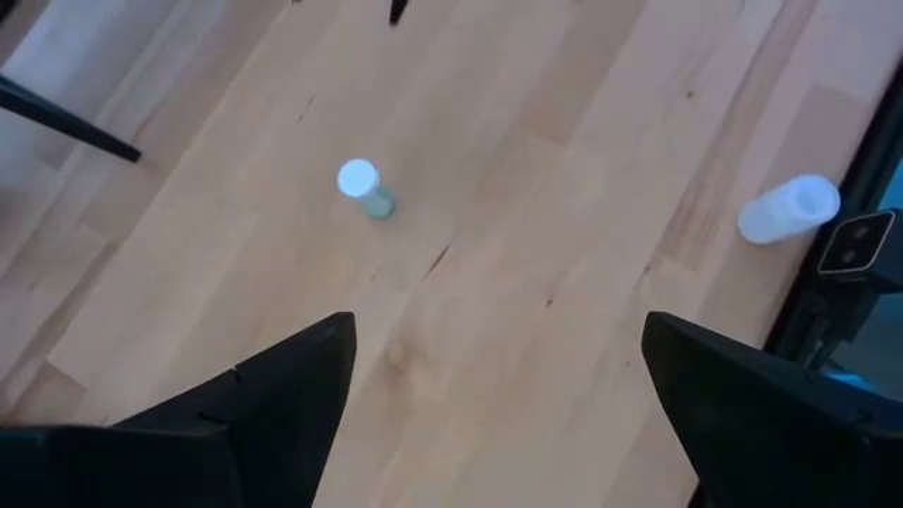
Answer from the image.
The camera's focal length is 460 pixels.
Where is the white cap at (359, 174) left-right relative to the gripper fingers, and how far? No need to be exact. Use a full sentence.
To line the gripper up with the white cap at (359, 174), it needs to move 76 millimetres to the left.
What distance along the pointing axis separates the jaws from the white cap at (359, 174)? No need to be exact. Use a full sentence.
Looking down the gripper's axis, the fingertips are behind the white cap at (359, 174) by 212 millimetres.
